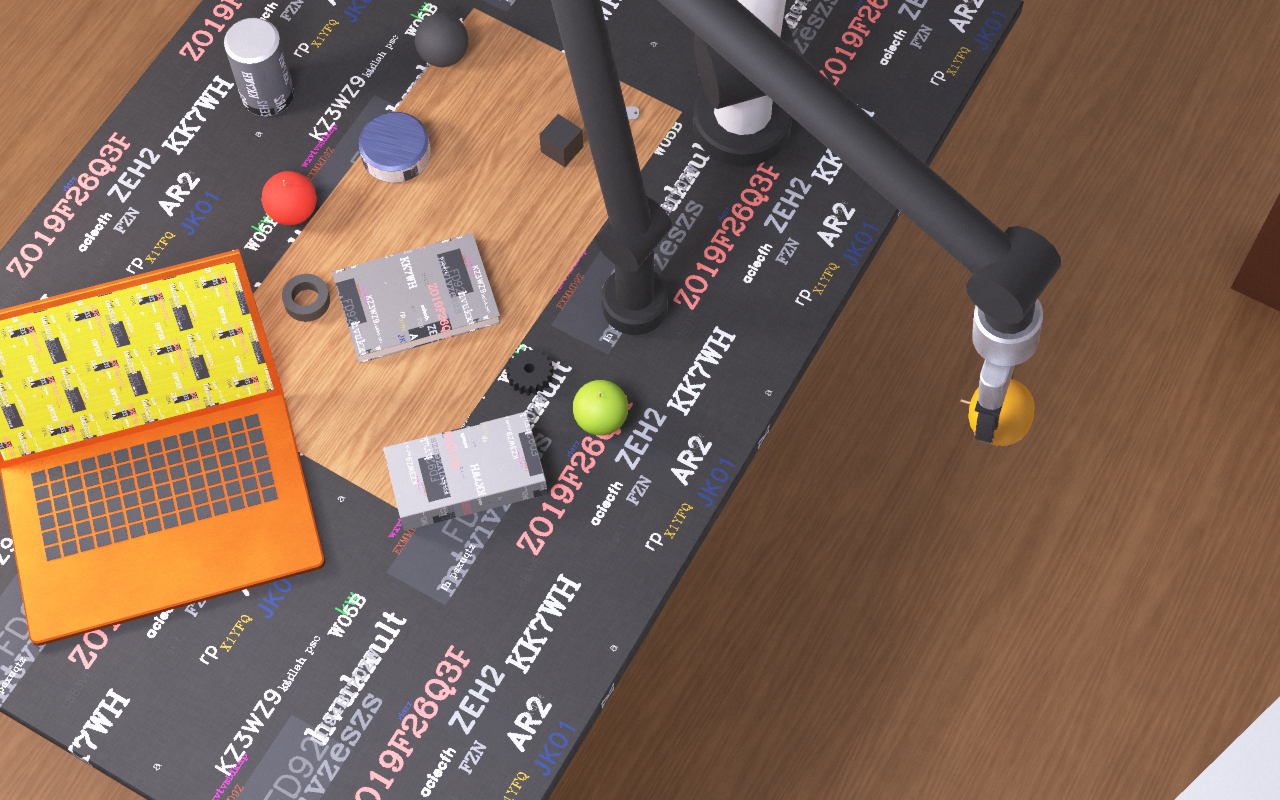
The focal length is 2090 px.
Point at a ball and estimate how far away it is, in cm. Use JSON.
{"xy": [441, 40], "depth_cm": 256.4}
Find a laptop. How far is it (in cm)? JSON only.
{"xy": [147, 449], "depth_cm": 238.2}
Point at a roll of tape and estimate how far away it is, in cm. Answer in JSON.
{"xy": [310, 309], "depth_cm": 245.1}
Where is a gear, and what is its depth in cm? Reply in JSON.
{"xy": [532, 378], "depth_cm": 241.2}
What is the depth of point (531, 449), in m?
2.348
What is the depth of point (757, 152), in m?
2.526
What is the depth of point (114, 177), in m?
2.554
